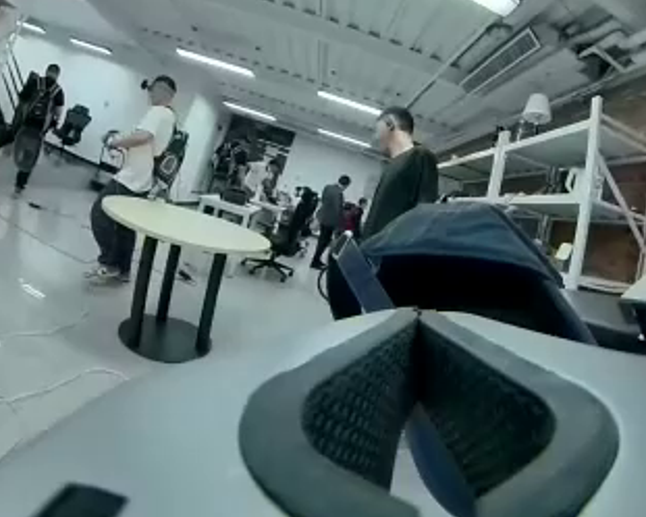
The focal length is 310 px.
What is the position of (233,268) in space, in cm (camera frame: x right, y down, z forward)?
(-102.1, 13.7, 381.4)

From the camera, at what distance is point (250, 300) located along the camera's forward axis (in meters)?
3.112

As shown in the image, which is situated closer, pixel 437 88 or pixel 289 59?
pixel 437 88

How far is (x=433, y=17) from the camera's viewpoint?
202.1cm

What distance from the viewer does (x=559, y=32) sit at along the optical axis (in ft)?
4.997

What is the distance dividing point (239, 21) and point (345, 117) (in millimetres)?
2004

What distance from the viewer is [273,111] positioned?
4.587 m

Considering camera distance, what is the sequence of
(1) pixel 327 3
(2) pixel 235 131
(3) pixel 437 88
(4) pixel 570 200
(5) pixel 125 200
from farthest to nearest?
(2) pixel 235 131 → (3) pixel 437 88 → (1) pixel 327 3 → (5) pixel 125 200 → (4) pixel 570 200

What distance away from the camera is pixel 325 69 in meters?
3.725

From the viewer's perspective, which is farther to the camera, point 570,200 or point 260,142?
point 260,142

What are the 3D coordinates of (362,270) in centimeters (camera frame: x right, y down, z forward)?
(2.7, 0.9, 22.5)

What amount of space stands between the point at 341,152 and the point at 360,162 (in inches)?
13.14

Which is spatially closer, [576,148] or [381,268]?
[381,268]

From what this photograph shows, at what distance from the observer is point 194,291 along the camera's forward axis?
9.121 ft

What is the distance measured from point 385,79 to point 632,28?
2.924 metres

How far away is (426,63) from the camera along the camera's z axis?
8.932 feet

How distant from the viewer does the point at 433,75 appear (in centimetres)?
277.7

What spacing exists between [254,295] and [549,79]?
3574 mm

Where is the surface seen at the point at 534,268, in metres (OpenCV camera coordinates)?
(0.118, 0.012, 0.157)

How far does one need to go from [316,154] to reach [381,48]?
2.178 meters

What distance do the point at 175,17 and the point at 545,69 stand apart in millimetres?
4525

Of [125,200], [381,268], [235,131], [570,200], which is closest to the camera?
[381,268]

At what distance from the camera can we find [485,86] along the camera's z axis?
2.418 meters
